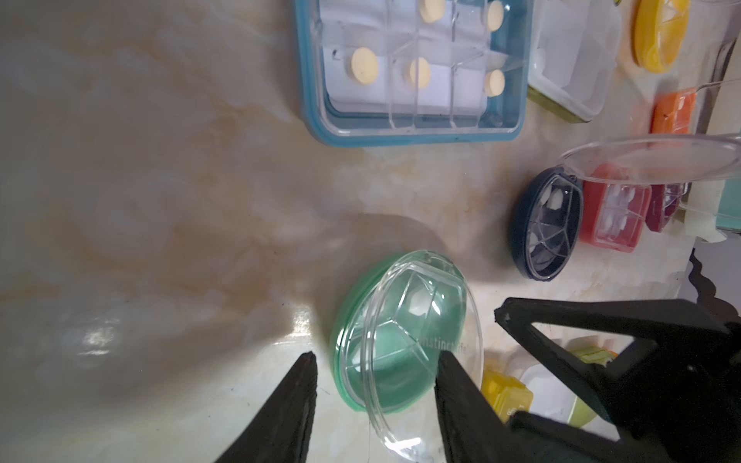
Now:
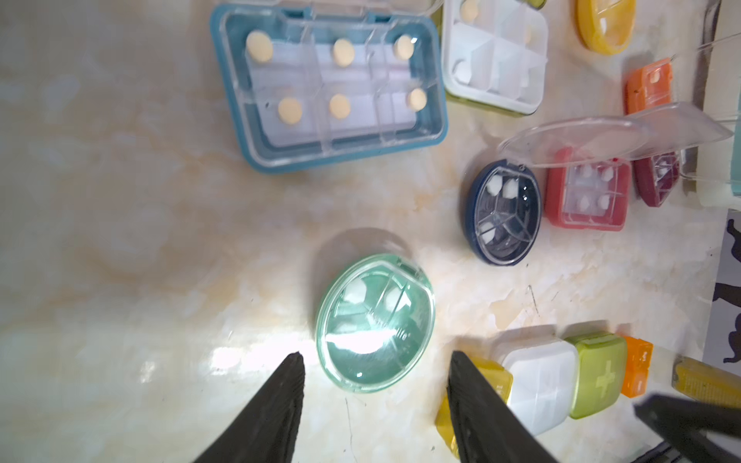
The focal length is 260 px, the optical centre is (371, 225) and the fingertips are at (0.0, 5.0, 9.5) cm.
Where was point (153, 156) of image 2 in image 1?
[176, 96]
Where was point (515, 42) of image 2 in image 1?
[597, 37]
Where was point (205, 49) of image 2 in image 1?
out of view
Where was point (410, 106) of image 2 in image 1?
[488, 89]
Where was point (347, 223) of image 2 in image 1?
[399, 218]
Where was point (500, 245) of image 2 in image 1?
[537, 258]
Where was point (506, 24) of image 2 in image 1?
[593, 13]
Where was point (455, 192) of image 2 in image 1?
[506, 197]
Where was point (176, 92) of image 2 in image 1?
[218, 9]
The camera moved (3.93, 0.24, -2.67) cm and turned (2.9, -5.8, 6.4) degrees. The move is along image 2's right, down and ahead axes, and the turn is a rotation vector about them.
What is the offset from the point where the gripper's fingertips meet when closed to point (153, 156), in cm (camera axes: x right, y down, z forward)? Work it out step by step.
In image 1: (176, 96)
Lens distortion: small
Corrected for the turn = (176, 96) rotated by (-2.9, 5.8, -6.4) degrees = (207, 139)
Shift in x = 207 - 153 = 54 px
Pixels from centre = 207 - 371 = -164 px
Depth = (focal length * move right - pixels from centre * move ahead) / shift = (260 * 3.93 - (-164) * (-2.67)) / 54 = (1021.8 - 437.88) / 54 = 583.92 / 54 = 10.8 cm
Right of the camera ~ -9.1 cm
Down from the camera ~ -2.7 cm
Offset = (right, down, depth) - fingertips = (-9.1, -2.7, 10.8) - (0.0, 5.0, 9.5) = (-9.1, -7.7, 1.3) cm
Between the fingers? no
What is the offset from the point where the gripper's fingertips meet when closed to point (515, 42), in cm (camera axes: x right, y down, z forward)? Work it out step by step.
In image 1: (597, 37)
Lens distortion: small
Corrected for the turn = (597, 37) rotated by (-2.9, 5.8, -6.4) degrees = (613, 14)
Shift in x = 613 - 515 = 98 px
Pixels from centre = 613 - 371 = 242 px
Depth = (focal length * move right - pixels from centre * move ahead) / shift = (260 * 3.93 - 242 * (-2.67)) / 98 = (1021.8 - (-646.14)) / 98 = 1667.94 / 98 = 17.0 cm
Right of the camera ~ 9.4 cm
Down from the camera ~ -11.2 cm
Offset = (right, down, depth) - fingertips = (9.4, -11.2, 17.0) - (0.0, 5.0, 9.5) = (9.4, -16.2, 7.5) cm
Between the fingers? no
